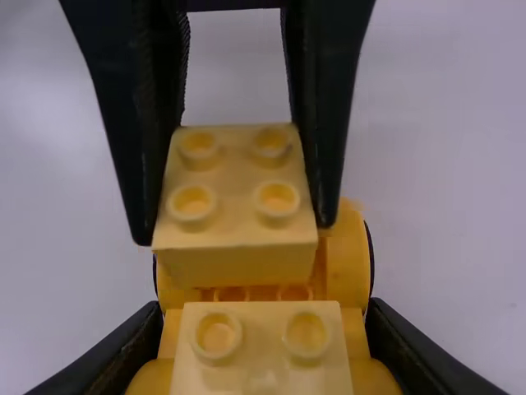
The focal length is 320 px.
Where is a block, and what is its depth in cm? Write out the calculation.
Location: (238, 347)
Edge pixels: (177, 348), (345, 348)
Span in the image = 345 - 177 = 168 px
Physical span ≈ 3.2 cm
Depth = focal length * physical span / span in the image = 320 * 3.2 / 168 = 6.1 cm
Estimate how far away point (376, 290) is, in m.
0.106
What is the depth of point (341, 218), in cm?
8.6
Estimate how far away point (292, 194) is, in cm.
6.8
